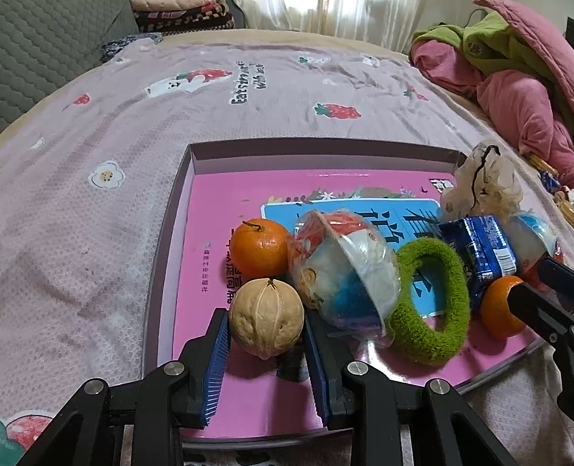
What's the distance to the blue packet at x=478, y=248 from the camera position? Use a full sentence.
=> The range from the camera to the blue packet at x=478, y=248 is 15.0 cm.
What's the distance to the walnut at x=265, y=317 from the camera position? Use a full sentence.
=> The range from the camera to the walnut at x=265, y=317 is 10.0 cm.
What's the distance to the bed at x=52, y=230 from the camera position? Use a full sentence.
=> The range from the camera to the bed at x=52, y=230 is 15.8 cm.
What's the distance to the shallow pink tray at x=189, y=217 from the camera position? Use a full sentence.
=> The range from the camera to the shallow pink tray at x=189, y=217 is 19.4 cm.
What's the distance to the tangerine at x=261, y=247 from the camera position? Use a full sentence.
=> The range from the camera to the tangerine at x=261, y=247 is 14.4 cm.
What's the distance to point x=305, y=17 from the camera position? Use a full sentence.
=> The range from the camera to point x=305, y=17 is 196.7 cm.
